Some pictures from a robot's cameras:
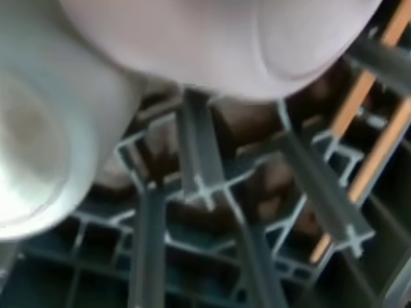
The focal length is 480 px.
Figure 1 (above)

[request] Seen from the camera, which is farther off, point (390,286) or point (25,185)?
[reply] point (390,286)
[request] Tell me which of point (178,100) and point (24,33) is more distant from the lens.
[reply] point (178,100)
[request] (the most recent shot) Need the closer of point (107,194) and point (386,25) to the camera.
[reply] point (386,25)
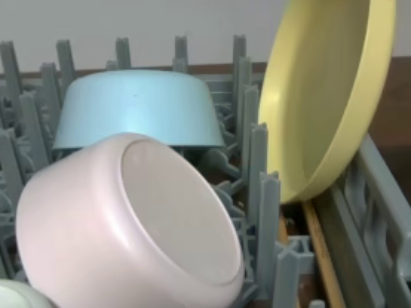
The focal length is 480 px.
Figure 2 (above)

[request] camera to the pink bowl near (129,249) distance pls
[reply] approx. 0.188 m
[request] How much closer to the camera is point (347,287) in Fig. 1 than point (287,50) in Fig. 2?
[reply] 0.154 m
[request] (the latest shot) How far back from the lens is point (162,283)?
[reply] approx. 0.192 m
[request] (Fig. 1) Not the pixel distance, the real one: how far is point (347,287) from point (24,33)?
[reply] approx. 0.196 m
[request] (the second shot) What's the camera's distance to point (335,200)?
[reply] approx. 0.294 m
